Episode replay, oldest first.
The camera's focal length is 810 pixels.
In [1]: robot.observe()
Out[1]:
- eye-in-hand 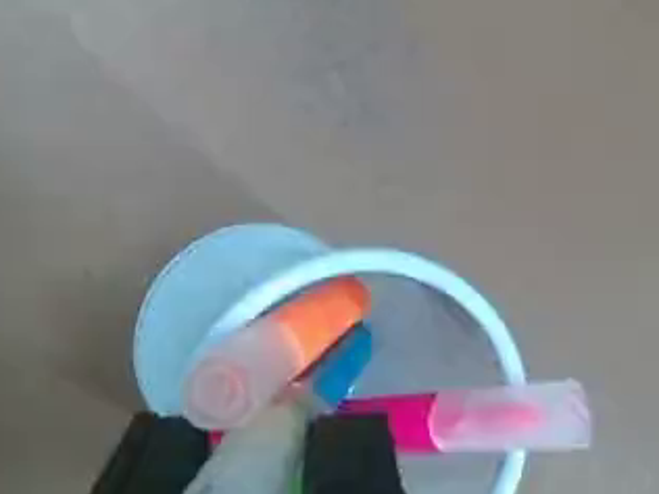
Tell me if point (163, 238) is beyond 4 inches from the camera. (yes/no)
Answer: yes
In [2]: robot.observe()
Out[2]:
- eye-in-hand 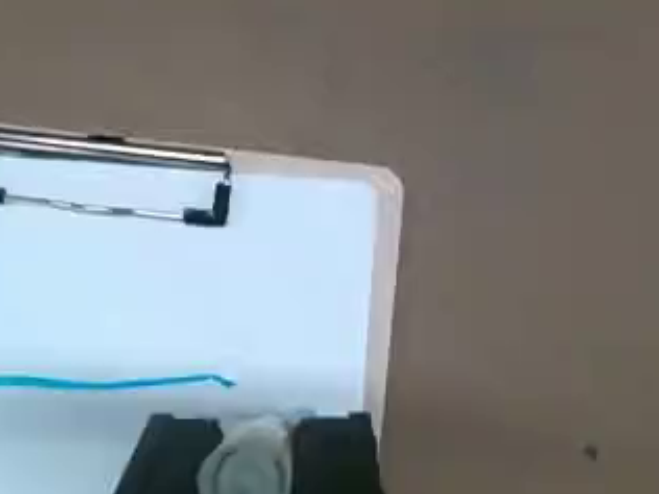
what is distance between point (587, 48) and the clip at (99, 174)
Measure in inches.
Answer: Around 7.7 inches, point to point.
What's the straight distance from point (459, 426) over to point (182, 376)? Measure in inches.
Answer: 4.2 inches or so.
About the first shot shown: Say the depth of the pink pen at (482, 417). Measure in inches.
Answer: That's 7.5 inches.
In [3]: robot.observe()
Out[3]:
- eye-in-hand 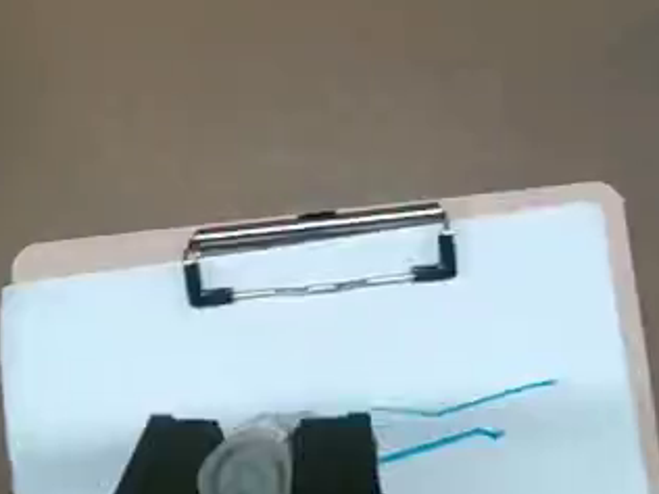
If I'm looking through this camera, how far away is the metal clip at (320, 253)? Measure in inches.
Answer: Somewhere near 11.4 inches.
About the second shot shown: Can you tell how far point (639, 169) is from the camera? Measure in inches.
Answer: I'd say 12.7 inches.
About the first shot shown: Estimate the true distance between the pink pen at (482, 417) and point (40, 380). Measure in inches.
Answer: About 5.5 inches.
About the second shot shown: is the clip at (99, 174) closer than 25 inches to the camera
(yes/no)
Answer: yes
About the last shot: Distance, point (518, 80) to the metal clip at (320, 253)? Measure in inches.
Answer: Just about 3.9 inches.
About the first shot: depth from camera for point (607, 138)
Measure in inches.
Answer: 12.3 inches, roughly.
